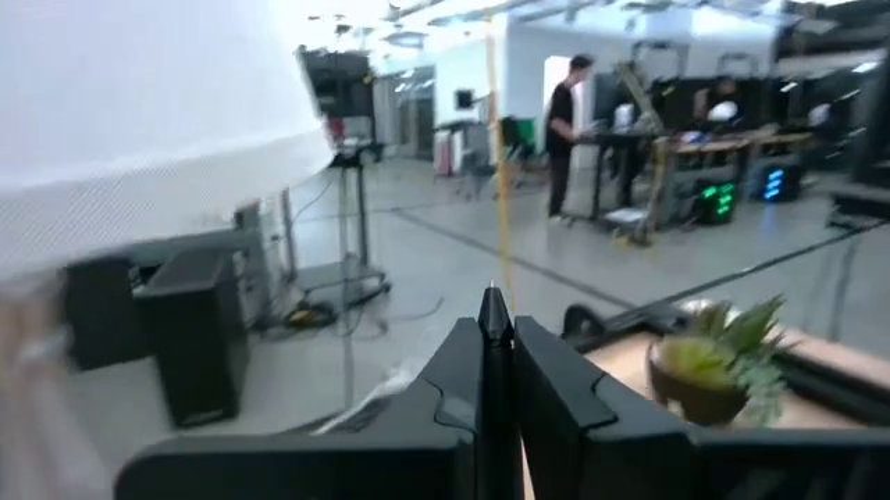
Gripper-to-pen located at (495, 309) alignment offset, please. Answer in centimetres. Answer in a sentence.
The move is 0.1 cm right and 0.7 cm up.

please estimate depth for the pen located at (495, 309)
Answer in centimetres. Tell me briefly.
10.6 cm from the camera.

